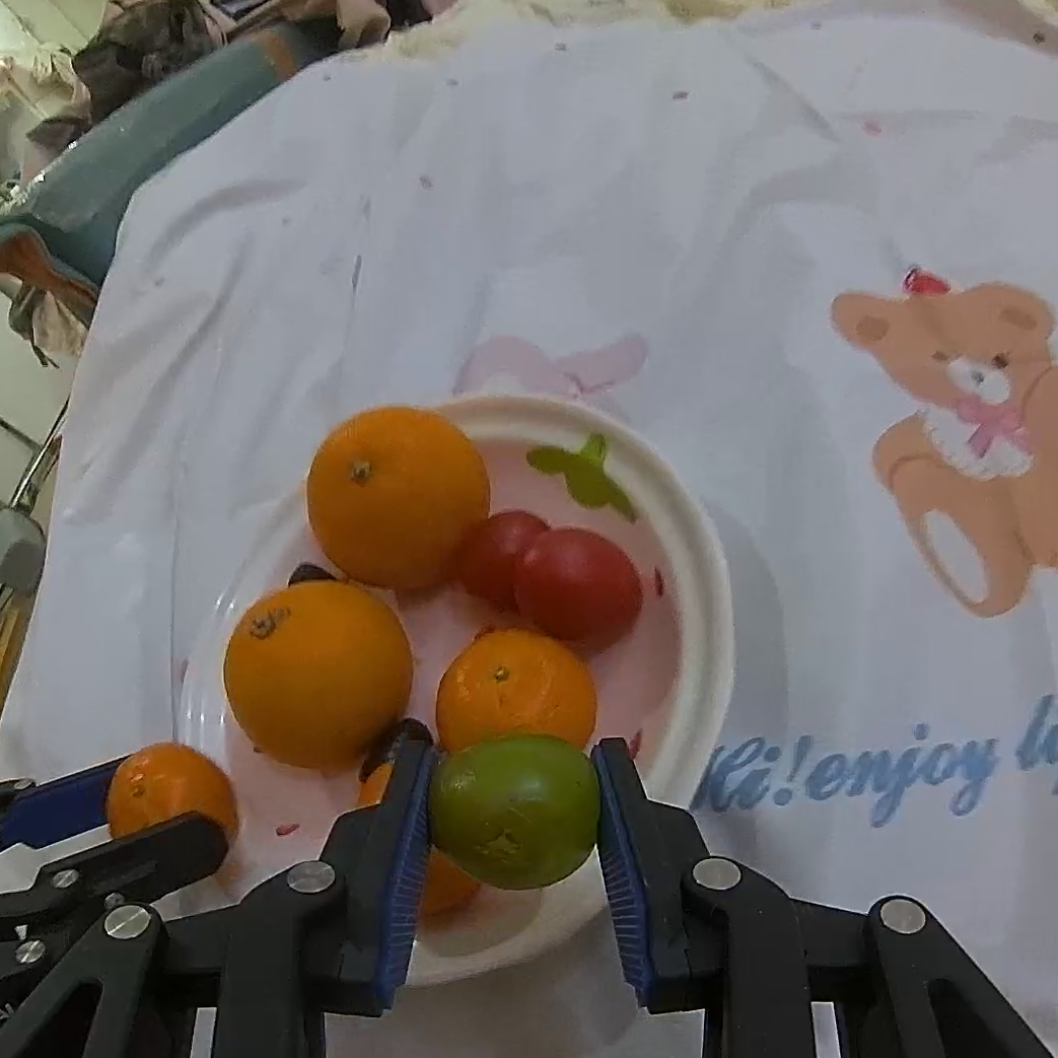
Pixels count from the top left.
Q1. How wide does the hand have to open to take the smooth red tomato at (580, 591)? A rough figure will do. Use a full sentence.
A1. A grasp on the smooth red tomato at (580, 591) requires a jaw opening of about 4 cm.

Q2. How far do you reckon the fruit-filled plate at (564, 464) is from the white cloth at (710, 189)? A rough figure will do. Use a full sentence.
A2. The Euclidean distance from the fruit-filled plate at (564, 464) to the white cloth at (710, 189) measures 18 cm.

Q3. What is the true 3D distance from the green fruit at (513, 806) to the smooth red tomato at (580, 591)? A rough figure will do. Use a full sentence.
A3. A straight line from the green fruit at (513, 806) to the smooth red tomato at (580, 591) would be 8 cm long.

